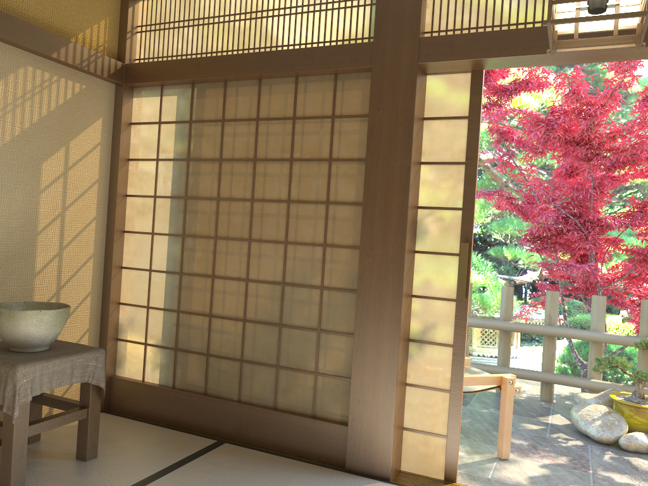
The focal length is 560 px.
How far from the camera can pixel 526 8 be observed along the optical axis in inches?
112

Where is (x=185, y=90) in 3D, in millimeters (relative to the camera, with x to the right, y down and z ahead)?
(-919, -1011, 3712)

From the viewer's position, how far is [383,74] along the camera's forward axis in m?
3.05

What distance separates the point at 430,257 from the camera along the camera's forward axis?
313 cm

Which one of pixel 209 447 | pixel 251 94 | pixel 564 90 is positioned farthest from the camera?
pixel 564 90

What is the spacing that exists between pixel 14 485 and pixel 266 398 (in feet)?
4.47

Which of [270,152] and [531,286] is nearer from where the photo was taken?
[270,152]

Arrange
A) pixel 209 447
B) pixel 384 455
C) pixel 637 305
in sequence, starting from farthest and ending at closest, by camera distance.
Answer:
1. pixel 637 305
2. pixel 209 447
3. pixel 384 455

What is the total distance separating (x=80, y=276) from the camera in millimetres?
3667

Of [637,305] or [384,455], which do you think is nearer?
[384,455]

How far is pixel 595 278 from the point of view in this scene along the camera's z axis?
5408mm

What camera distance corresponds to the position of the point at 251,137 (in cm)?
349

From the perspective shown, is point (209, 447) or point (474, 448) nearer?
point (209, 447)

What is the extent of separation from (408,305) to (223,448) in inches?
53.7

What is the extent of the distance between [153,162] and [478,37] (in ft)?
7.28

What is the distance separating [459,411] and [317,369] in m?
0.82

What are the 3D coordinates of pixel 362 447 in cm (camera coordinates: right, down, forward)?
(21, 111, 305)

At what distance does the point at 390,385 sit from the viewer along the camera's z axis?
2994 millimetres

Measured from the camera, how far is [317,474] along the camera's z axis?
299cm

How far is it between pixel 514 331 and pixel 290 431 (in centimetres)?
284

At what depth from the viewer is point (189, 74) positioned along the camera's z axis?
359cm

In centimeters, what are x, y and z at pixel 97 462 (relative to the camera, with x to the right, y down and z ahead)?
(-120, 116, 297)

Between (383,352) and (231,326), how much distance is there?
3.41 ft
